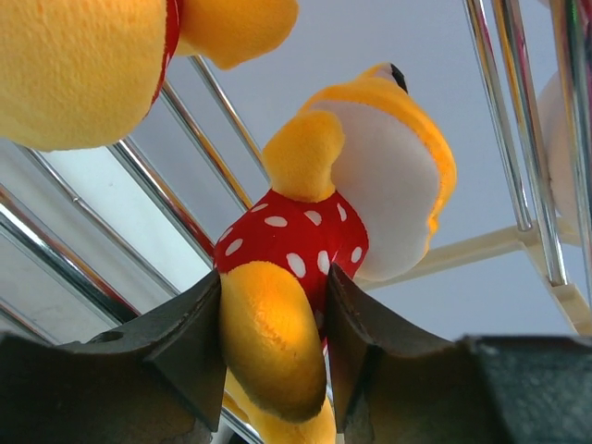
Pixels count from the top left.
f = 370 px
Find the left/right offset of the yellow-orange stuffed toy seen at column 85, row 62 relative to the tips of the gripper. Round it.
3 centimeters left
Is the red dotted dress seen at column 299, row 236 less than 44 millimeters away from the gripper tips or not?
yes
